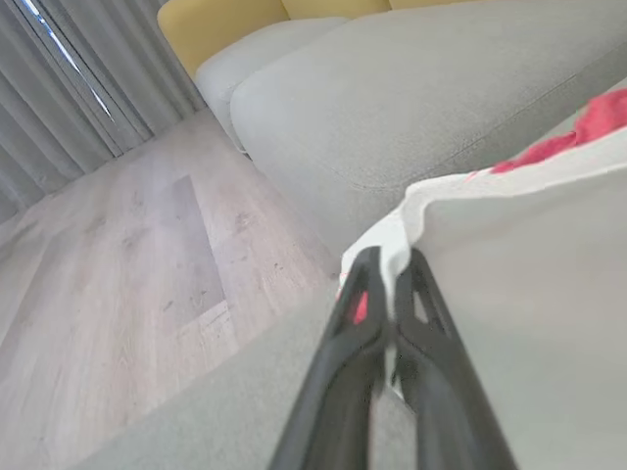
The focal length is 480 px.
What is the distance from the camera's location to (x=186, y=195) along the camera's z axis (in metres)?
2.000

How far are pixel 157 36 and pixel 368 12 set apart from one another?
2.090 meters

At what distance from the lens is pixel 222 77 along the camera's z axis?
5.750 ft

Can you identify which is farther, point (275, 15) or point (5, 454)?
point (275, 15)

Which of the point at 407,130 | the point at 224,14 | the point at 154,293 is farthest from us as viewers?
the point at 224,14

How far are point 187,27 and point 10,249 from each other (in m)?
1.442

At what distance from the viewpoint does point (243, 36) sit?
2.505 meters

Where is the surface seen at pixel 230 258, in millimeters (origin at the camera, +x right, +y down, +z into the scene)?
(-220, 64, 1356)

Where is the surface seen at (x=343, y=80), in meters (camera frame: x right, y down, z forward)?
(0.052, -0.268, 0.824)

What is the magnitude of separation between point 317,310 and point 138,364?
0.929 metres

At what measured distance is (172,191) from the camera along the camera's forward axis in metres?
2.137

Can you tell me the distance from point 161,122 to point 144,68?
365 millimetres

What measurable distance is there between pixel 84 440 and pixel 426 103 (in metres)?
0.929

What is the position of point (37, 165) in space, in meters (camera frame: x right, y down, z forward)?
(-1.765, -0.451, 3.343)

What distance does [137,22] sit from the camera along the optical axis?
318.4 centimetres

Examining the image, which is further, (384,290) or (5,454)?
(5,454)

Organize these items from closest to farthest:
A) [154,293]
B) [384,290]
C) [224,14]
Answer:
1. [384,290]
2. [154,293]
3. [224,14]

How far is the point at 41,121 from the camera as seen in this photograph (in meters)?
3.261

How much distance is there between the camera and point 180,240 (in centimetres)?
164.0

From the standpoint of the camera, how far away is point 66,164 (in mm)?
3380

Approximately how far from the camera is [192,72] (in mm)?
2598

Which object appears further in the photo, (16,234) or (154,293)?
(16,234)

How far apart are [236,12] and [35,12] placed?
1.407m
